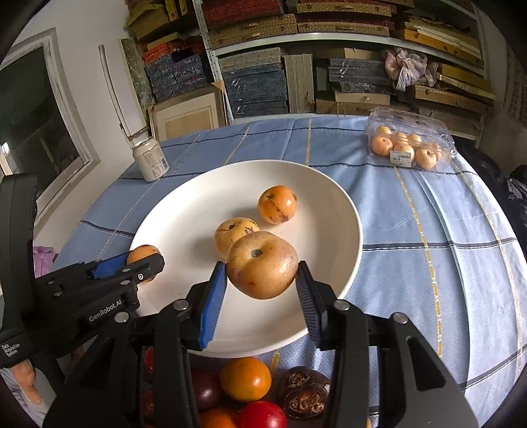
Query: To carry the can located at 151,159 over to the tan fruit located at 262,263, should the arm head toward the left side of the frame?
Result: No
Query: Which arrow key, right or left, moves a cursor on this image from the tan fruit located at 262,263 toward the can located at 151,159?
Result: Left
